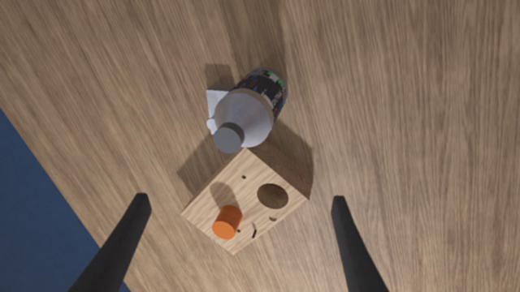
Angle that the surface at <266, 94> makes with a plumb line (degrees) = 0
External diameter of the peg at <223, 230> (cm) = 3.9
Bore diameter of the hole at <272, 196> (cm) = 5.0
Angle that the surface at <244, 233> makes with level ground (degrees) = 1
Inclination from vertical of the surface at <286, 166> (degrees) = 0
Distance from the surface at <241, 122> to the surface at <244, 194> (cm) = 18.8
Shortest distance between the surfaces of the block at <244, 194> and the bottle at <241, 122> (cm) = 3.4
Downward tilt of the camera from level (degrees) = 56
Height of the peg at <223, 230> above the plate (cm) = 3.9
